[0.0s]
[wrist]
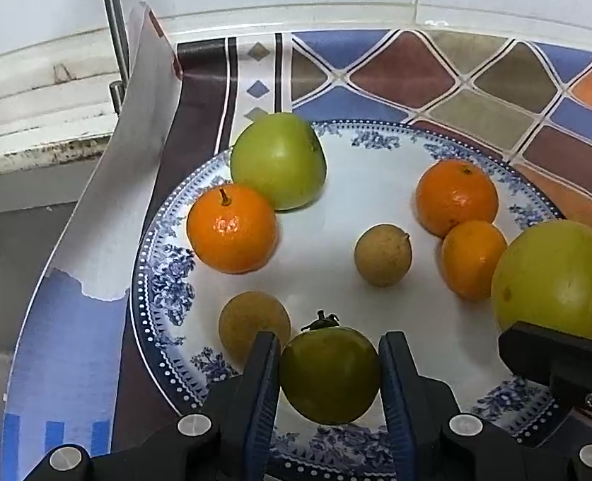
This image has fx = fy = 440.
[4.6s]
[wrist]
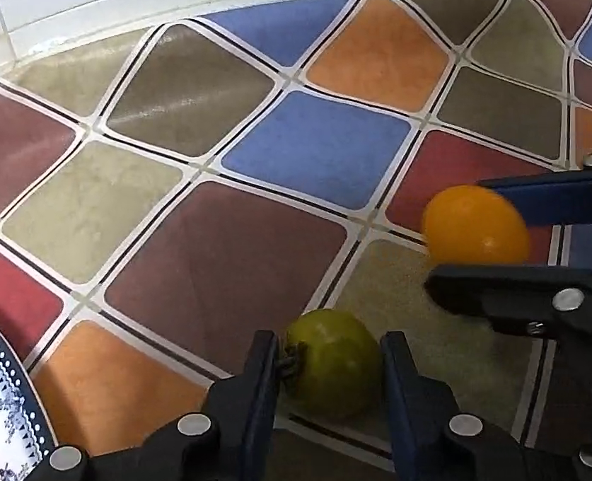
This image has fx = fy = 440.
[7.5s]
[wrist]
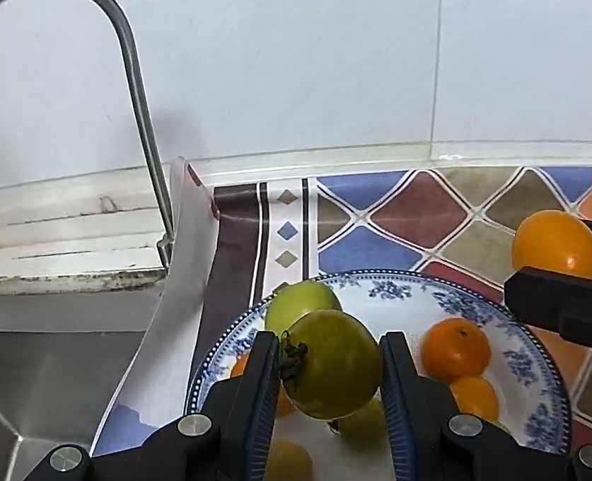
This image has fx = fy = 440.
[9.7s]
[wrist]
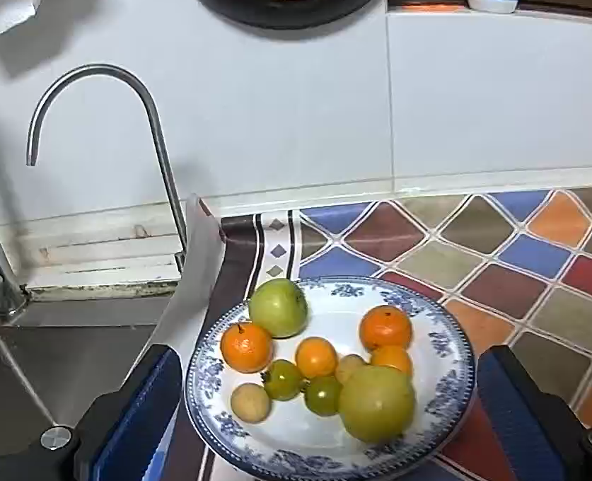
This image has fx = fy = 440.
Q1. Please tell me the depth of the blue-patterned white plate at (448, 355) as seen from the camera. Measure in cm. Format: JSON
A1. {"answer_cm": 30.9}

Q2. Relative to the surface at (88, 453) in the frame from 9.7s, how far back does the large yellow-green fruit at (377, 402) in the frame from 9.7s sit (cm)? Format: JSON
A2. {"answer_cm": 17.6}

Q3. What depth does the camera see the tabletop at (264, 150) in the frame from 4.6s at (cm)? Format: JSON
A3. {"answer_cm": 19.3}

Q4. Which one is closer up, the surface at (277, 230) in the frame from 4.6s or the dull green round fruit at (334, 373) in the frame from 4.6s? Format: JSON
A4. {"answer": "dull green round fruit at (334, 373) in the frame from 4.6s"}

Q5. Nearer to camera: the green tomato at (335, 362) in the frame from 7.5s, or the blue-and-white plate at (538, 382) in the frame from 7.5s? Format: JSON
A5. {"answer": "green tomato"}

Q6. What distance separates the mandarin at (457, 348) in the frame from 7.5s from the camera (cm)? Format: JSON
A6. {"answer_cm": 22.5}

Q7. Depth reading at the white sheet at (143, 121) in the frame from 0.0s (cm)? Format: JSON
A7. {"answer_cm": 24.3}

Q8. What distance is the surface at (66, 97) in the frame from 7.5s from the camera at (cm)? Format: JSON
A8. {"answer_cm": 33.6}

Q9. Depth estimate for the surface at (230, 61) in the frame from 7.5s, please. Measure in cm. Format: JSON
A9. {"answer_cm": 32.9}

